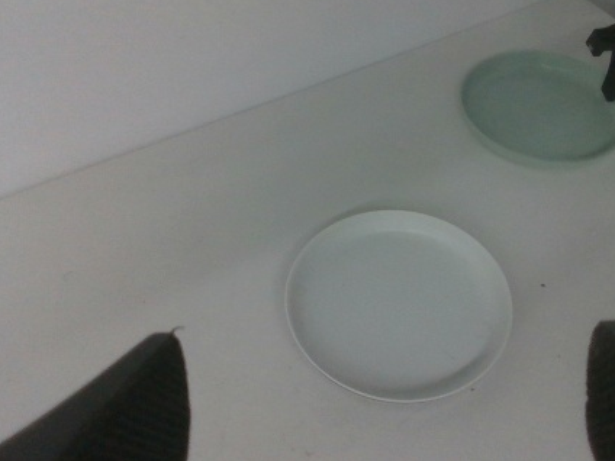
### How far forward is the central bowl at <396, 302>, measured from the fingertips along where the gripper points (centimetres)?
39.0 cm

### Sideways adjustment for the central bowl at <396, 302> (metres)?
Right 0.023 m

